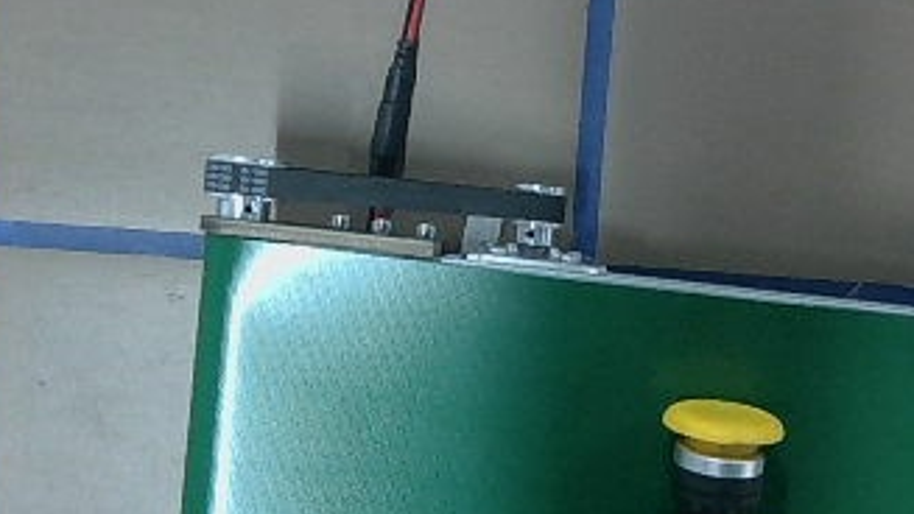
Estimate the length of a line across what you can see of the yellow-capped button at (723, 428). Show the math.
Actual size ≈ 3.8 cm
Edges: (669, 428), (784, 428)
Apparent size = 784 - 669 = 115 px
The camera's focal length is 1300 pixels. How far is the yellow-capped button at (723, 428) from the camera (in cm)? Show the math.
Distance = focal length * actual size / apparent size = 1300 * 3.8 / 115 = 43.0 cm
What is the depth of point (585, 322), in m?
0.431
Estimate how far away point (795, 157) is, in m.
0.499
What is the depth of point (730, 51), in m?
0.495
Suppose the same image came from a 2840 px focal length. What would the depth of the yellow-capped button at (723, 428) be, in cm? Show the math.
Distance = focal length * actual size / apparent size = 2840 * 3.8 / 115 = 93.8 cm
